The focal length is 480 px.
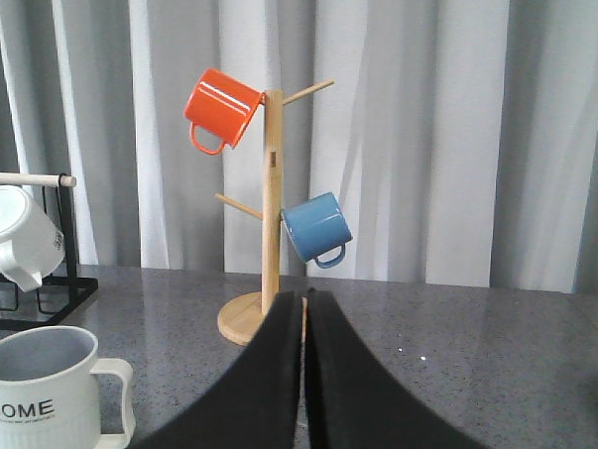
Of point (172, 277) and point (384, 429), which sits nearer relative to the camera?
point (384, 429)

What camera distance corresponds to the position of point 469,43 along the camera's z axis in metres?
0.630

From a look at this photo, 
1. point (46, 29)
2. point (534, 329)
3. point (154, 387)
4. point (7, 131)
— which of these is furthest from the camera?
point (7, 131)

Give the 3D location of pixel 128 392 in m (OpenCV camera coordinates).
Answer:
(-0.135, 0.133, 0.395)

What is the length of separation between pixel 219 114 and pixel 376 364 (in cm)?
47.1

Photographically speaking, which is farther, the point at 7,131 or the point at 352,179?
the point at 7,131

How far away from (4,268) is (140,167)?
25.1 centimetres

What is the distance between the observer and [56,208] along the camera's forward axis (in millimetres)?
653

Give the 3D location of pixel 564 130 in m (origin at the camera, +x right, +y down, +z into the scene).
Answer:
(0.359, -0.127, 0.650)

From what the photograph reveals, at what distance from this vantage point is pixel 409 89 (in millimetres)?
672

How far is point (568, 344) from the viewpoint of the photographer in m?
0.588

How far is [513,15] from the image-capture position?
629mm

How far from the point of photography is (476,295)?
0.710 metres

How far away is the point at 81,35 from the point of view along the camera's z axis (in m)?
0.693

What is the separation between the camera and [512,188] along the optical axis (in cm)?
70.4

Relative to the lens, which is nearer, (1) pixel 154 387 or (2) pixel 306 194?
(1) pixel 154 387

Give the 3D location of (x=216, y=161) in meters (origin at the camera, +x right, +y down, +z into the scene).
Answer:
(-0.130, -0.100, 0.766)

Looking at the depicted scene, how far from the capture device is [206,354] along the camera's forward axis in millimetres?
556

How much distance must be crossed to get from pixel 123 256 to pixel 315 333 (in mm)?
786

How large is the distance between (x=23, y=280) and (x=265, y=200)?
28.5 centimetres

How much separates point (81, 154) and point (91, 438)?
46.4 cm

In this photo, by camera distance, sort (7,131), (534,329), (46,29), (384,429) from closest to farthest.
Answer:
(384,429), (534,329), (46,29), (7,131)

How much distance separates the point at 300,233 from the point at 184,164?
28.1cm
